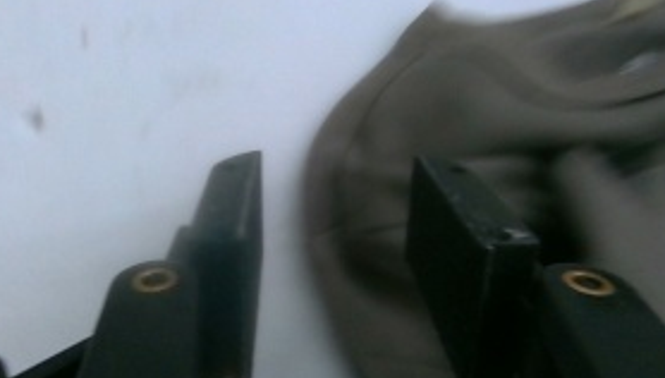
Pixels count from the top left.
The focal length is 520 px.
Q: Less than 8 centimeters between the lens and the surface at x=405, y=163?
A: No
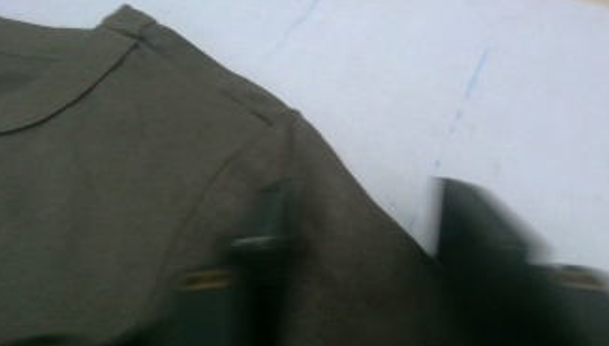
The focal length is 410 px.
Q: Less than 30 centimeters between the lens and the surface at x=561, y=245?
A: Yes
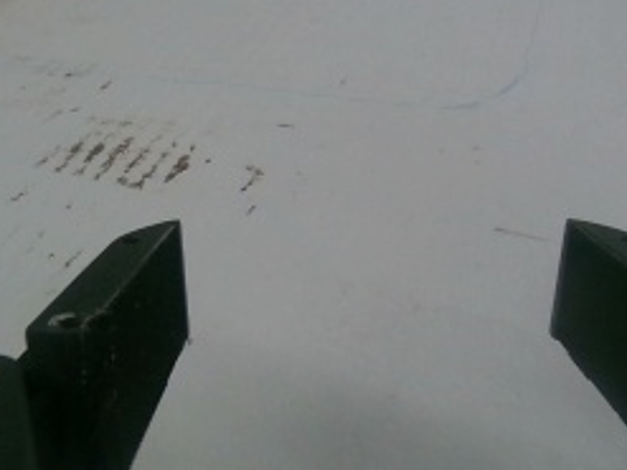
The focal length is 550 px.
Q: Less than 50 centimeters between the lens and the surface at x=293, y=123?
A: Yes
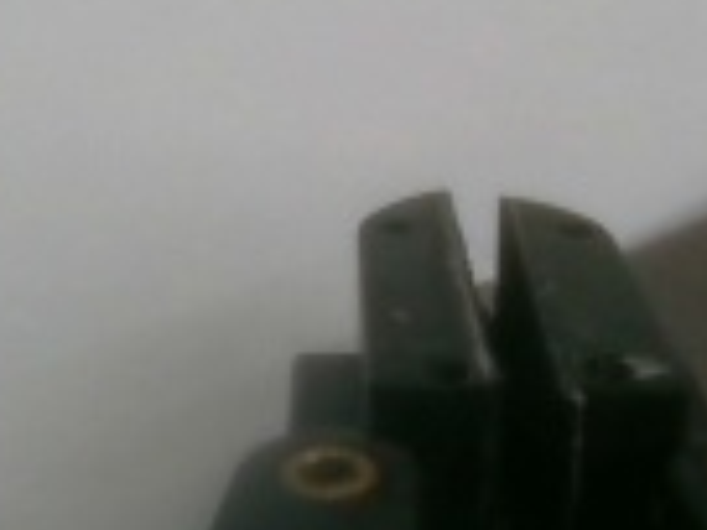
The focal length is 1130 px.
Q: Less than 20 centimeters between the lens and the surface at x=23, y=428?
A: Yes
